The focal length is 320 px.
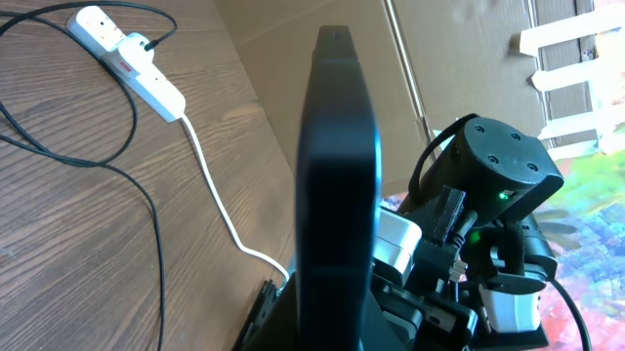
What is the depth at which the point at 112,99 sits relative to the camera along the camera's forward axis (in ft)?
1.61

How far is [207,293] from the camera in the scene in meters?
0.56

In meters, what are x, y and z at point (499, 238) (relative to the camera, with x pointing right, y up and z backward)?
(0.146, -0.049, -0.247)

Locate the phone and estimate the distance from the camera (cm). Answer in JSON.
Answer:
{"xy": [336, 167], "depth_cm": 4.5}

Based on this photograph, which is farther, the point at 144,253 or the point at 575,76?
the point at 575,76

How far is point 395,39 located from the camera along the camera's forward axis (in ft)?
2.80

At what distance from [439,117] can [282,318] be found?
952 mm

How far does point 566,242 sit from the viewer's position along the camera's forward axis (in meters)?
1.01

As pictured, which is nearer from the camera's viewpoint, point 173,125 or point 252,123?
point 173,125

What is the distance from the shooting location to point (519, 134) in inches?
8.72

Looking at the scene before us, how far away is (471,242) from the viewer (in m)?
0.26

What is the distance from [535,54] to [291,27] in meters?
0.65

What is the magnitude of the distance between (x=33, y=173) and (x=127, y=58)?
209mm

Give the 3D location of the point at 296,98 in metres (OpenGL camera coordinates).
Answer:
(-0.052, 0.236, -0.970)

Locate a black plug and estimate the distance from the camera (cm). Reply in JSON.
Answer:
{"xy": [151, 45], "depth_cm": 50.0}

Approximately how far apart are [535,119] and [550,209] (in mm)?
304

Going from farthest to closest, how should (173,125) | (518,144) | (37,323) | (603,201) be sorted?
(603,201) → (173,125) → (37,323) → (518,144)

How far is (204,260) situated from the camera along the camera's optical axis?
1.894 ft

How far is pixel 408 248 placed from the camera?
157mm
